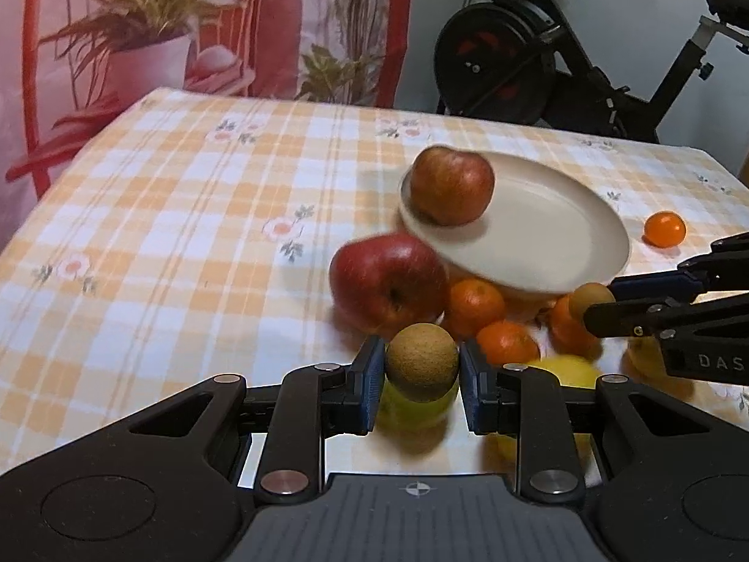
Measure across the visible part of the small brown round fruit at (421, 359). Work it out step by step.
Physical span ≈ 2.6 cm
Endpoints: (421, 323), (421, 401)
Span in the image = 401 - 323 = 78 px
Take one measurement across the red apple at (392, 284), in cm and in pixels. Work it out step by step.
Physical span ≈ 6.4 cm
Endpoints: (333, 299), (445, 271)
Span in the image = √((445 - 333)² + (299 - 271)²) = 115 px
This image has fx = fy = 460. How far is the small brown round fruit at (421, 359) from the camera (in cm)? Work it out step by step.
Distance from the camera = focal length · physical span / span in the image = 460 · 2.6 / 78 = 15.3 cm
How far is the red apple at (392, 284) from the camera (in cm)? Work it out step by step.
Distance from the camera = focal length · physical span / span in the image = 460 · 6.4 / 115 = 25.6 cm
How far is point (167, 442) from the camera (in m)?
0.06
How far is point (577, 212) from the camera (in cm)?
41.2
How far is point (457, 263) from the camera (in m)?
0.30
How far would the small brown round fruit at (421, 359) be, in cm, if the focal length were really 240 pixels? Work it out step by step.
Distance from the camera = focal length · physical span / span in the image = 240 · 2.6 / 78 = 8.0 cm
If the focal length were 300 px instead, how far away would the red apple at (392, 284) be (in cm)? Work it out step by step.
Distance from the camera = focal length · physical span / span in the image = 300 · 6.4 / 115 = 16.7 cm
